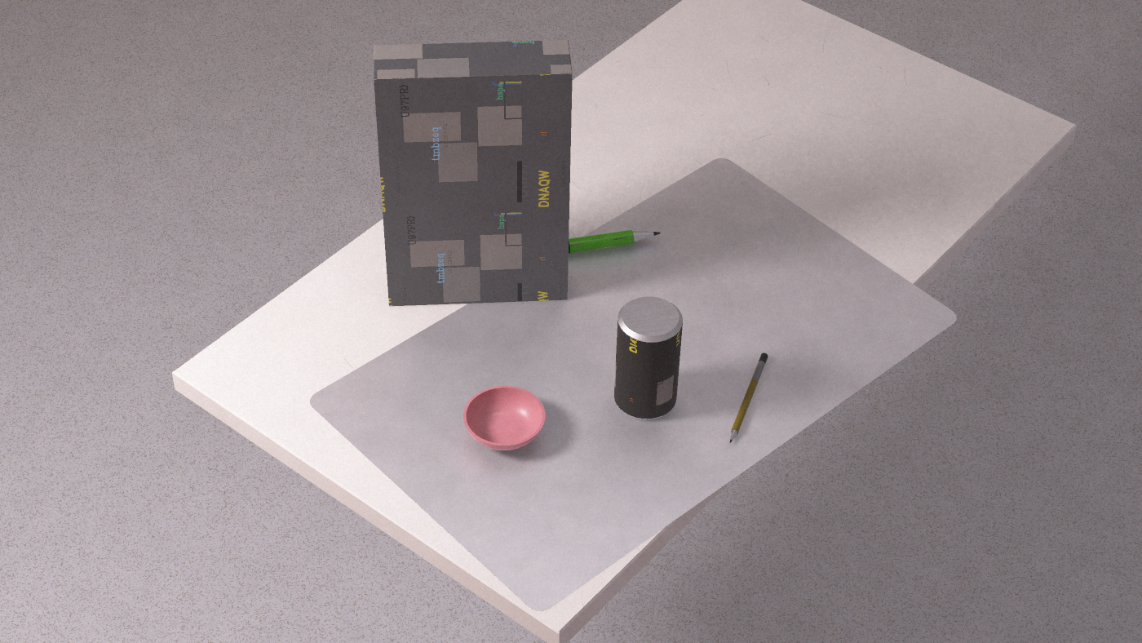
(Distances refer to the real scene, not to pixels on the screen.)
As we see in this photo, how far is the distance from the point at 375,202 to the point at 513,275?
125.4 cm

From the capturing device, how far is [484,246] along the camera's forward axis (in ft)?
6.787

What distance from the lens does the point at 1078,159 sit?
3.433m

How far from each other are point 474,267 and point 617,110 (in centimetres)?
39.2

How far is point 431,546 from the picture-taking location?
1879 millimetres

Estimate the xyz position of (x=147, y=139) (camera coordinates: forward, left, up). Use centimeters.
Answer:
(342.7, 75.8, 32.5)

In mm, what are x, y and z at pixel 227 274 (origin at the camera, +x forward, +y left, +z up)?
(3177, 570, 78)

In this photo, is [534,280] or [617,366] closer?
[617,366]

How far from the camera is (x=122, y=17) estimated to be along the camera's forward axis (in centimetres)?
369.3

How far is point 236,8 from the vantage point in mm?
3721

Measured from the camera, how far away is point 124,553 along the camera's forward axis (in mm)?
2751

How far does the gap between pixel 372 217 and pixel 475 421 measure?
135.2 cm

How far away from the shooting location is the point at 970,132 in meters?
2.362

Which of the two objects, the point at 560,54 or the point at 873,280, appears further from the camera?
the point at 873,280

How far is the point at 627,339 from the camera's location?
193.1 centimetres

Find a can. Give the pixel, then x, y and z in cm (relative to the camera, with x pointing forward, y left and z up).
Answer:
[648, 357], at (193.6, -7.8, -3.7)

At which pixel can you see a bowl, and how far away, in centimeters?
(504, 417), 199.8 centimeters

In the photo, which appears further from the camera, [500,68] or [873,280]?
[873,280]

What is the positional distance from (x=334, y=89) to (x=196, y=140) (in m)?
0.280
